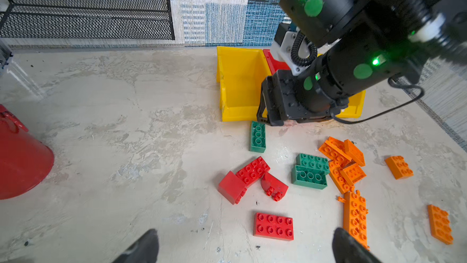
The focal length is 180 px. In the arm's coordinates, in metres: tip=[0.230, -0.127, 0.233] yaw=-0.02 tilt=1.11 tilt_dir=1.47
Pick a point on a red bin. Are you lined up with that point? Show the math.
Red bin: pixel (36, 159)
Where the gripper would land if it went straight down: (217, 262)
Error right in the picture ≈ -0.291 m
Error up in the picture ≈ 0.121 m
Picture right, in the arm's axes = (cos(yaw), sin(yaw)) = (cos(-0.02), sin(-0.02)) = (1.000, -0.020)
Picture up, in the arm's axes = (-sin(yaw), cos(yaw)) = (0.020, 1.000)
Move = error right × picture right + error up × picture up = -0.291 × (1.000, -0.020) + 0.121 × (0.020, 1.000) = (-0.289, 0.127) m
Goal = tip + move = (0.230, -0.127) + (-0.289, 0.127) = (-0.059, 0.000) m
Distance to move = √((-0.289)² + 0.127²) = 0.316 m
Lined up (within 0.02 m)? 0.316 ≥ 0.02, so no
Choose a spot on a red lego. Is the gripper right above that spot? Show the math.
Red lego: pixel (273, 227)
Where the gripper would land if it went straight down: (217, 262)
Error right in the picture ≈ 0.087 m
Error up in the picture ≈ 0.045 m
Picture right, in the arm's axes = (cos(yaw), sin(yaw)) = (cos(-0.02), sin(-0.02)) = (1.000, -0.020)
Picture up, in the arm's axes = (-sin(yaw), cos(yaw)) = (0.020, 1.000)
Move = error right × picture right + error up × picture up = 0.087 × (1.000, -0.020) + 0.045 × (0.020, 1.000) = (0.088, 0.043) m
Goal = tip + move = (0.230, -0.127) + (0.088, 0.043) = (0.318, -0.084) m
Distance to move = √(0.088² + 0.043²) = 0.098 m
Lined up (within 0.02 m)? 0.098 ≥ 0.02, so no
